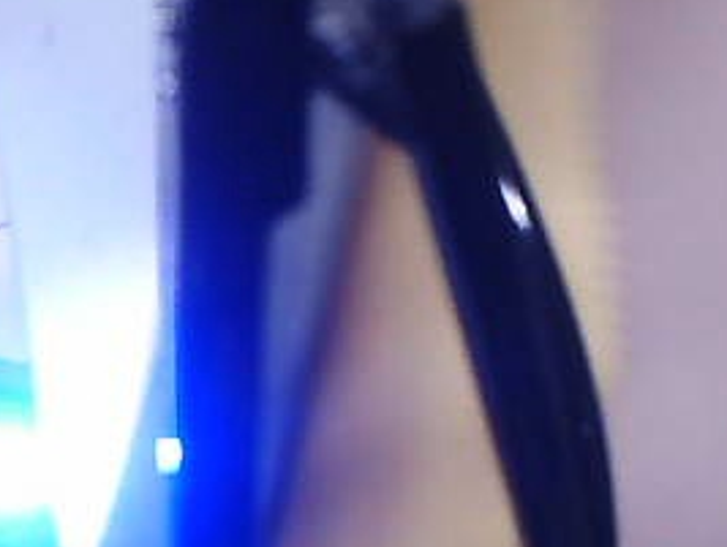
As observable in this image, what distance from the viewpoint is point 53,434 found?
233mm

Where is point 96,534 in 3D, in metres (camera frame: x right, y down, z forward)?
(-0.049, 0.048, 0.224)

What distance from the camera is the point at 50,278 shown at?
0.240 meters

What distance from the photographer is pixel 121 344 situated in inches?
9.08

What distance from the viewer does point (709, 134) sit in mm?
187

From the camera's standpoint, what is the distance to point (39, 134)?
0.809ft

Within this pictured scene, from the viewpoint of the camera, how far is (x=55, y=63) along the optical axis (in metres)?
0.248

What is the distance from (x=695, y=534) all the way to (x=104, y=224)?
122 millimetres

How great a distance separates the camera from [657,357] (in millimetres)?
186

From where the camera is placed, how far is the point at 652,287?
18.8 cm

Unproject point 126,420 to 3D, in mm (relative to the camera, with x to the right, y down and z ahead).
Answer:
(-44, 27, 227)

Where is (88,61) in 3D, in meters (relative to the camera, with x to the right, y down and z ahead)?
(-0.054, -0.042, 0.244)

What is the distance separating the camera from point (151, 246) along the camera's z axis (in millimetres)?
230
